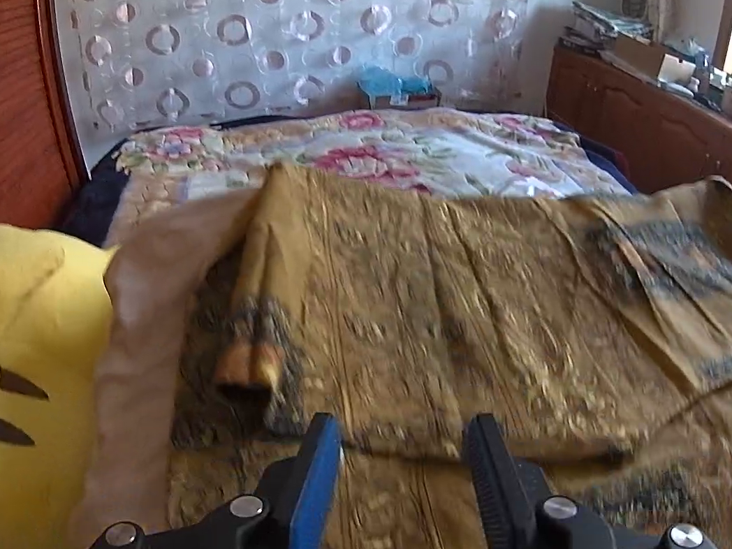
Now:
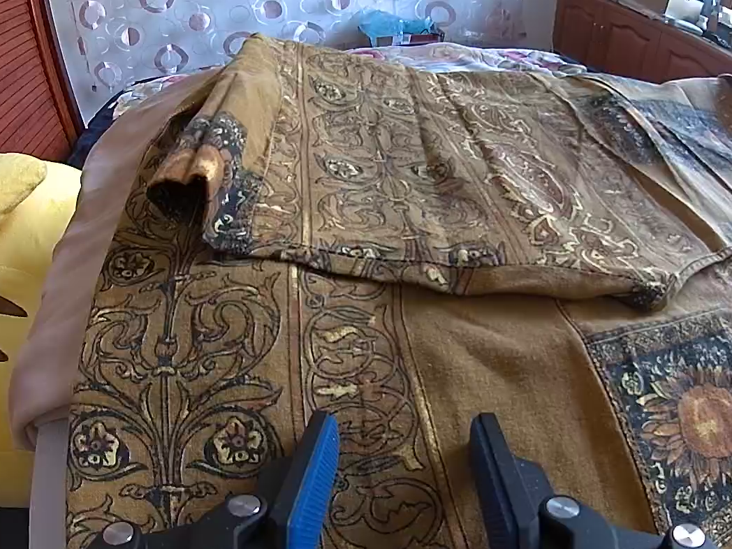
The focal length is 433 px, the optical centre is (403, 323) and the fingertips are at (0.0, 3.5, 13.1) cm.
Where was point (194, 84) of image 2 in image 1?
[221, 208]
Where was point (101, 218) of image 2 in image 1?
[148, 358]
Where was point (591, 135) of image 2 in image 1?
[585, 278]
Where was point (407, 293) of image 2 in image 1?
[428, 465]
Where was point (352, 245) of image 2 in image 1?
[385, 424]
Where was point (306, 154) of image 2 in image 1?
[337, 316]
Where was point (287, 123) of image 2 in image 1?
[318, 282]
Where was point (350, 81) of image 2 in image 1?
[370, 220]
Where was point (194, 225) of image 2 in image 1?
[253, 405]
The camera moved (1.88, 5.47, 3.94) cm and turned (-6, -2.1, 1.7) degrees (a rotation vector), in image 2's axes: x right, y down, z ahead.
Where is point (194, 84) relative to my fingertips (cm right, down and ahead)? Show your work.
In image 1: (221, 208)
Lens distortion: too large to triangulate
Estimated depth ≈ 22.9 cm
Right of the camera ≈ -13.8 cm
Down from the camera ≈ -15.8 cm
From the fingertips = (right, down, depth) - fingertips = (-13.8, -15.8, 22.9) - (0.0, 3.5, 13.1) = (-13.8, -19.3, 9.8) cm
Would closing now pinch that exact spot? no
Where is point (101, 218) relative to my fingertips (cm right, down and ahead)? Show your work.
In image 1: (148, 358)
Lens distortion: too large to triangulate
Estimated depth ≈ 17.2 cm
Right of the camera ≈ -15.0 cm
Down from the camera ≈ -5.2 cm
From the fingertips = (right, down, depth) - fingertips = (-15.0, -5.2, 17.2) - (0.0, 3.5, 13.1) = (-15.0, -8.7, 4.1) cm
Would closing now pinch that exact spot? no
